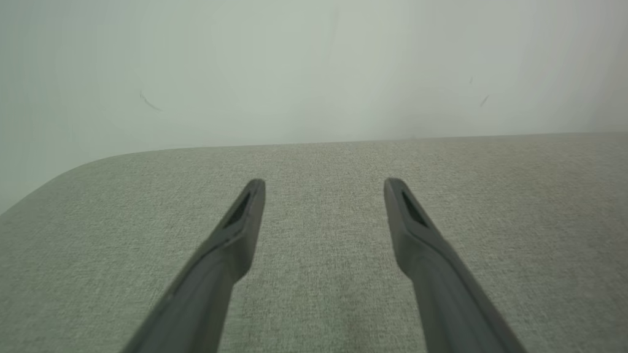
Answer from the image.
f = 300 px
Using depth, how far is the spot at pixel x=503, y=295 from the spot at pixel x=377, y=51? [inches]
approx 15.1 inches
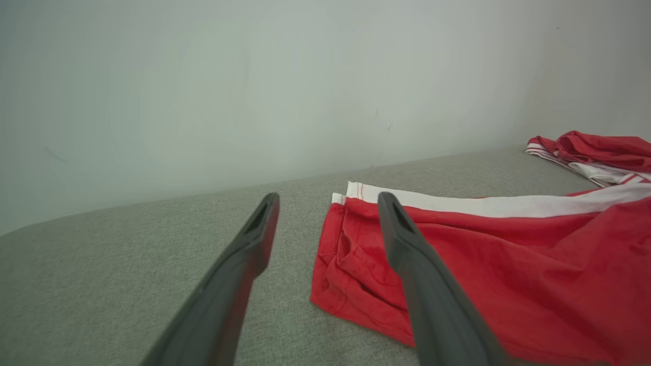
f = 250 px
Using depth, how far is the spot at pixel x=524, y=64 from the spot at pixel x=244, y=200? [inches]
approx 26.2 inches
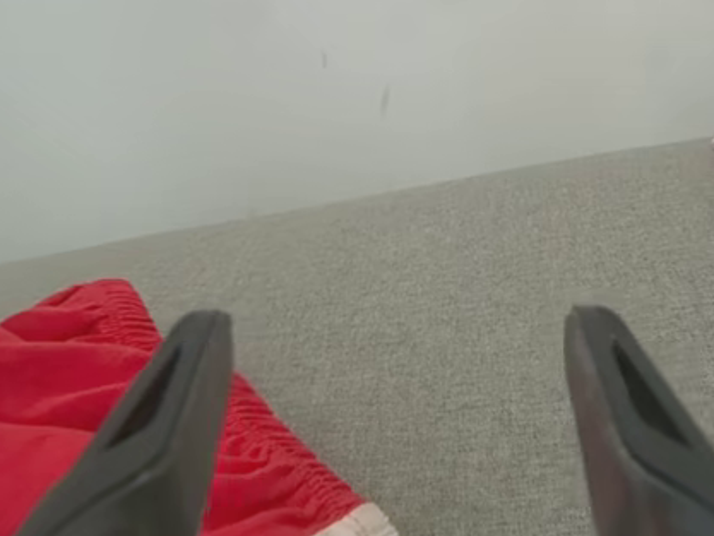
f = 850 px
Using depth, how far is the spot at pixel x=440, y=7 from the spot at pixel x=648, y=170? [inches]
approx 8.1 inches
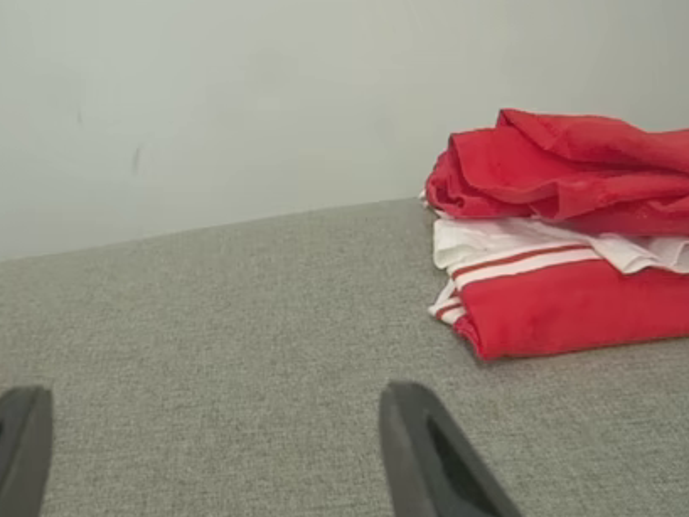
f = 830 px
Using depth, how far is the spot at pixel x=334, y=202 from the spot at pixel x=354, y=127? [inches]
approx 2.2 inches
